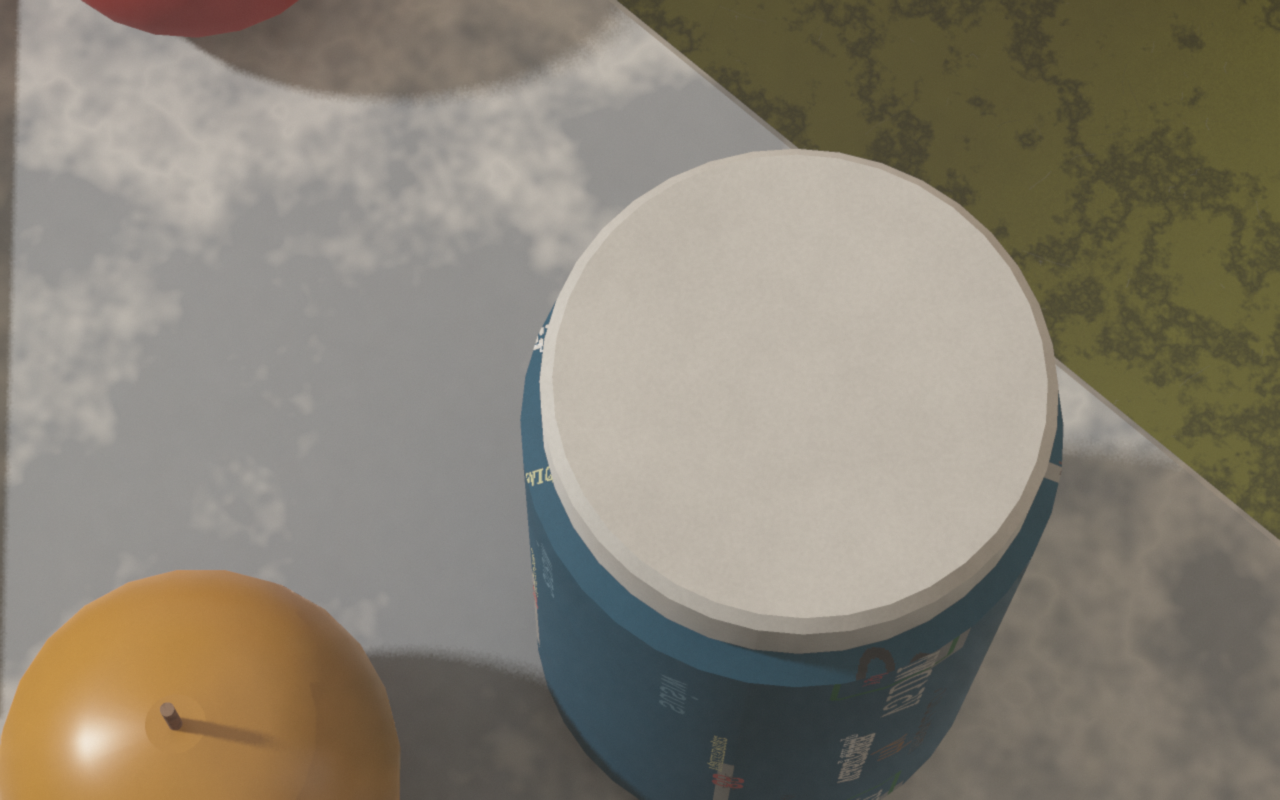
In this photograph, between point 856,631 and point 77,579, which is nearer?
point 856,631

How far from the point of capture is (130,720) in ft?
1.635

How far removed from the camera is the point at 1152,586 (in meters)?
0.580

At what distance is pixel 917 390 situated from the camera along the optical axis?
0.446 m

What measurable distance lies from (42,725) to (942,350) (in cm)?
17.7

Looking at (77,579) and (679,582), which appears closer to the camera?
(679,582)

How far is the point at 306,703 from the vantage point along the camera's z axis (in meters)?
0.505

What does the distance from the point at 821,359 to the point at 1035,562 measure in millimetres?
150

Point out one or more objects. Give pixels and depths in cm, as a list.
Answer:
- jar (782, 477): 44.0 cm

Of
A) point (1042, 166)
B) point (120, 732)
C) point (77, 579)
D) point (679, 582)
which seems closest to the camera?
point (679, 582)

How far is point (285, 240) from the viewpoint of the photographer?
0.605m

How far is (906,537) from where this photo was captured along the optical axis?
1.434 ft

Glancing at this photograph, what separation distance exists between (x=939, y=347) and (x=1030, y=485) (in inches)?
1.04

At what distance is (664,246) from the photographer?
45.4cm

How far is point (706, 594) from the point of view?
0.434m

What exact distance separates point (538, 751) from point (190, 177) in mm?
147

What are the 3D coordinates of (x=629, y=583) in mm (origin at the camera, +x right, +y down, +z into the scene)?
(-2, 29, 443)

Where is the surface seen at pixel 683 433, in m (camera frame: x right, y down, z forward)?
(0.007, 0.005, 0.443)
